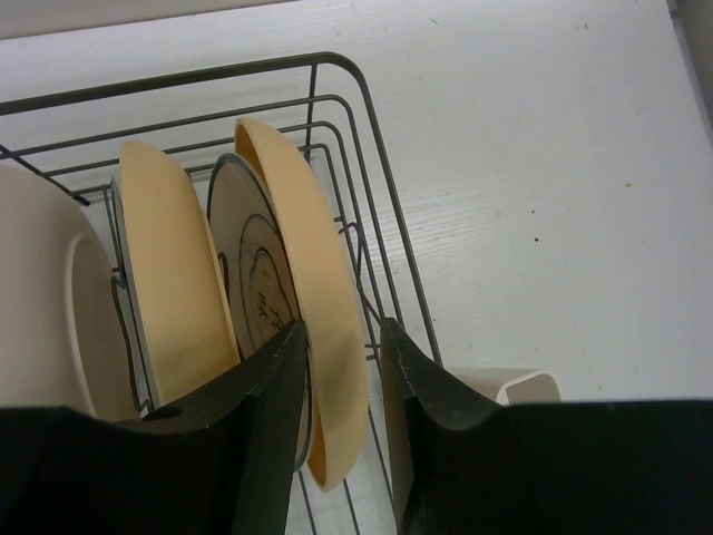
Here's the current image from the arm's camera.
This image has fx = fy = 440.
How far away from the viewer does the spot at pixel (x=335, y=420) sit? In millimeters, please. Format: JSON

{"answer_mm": 167}

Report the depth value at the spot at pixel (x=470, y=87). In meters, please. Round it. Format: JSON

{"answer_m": 0.39}

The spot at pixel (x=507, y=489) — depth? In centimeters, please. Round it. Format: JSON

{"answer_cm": 3}

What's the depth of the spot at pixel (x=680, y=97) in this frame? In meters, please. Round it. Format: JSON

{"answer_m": 0.42}

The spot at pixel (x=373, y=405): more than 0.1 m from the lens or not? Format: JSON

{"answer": true}

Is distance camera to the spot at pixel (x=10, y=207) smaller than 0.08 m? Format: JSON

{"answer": false}

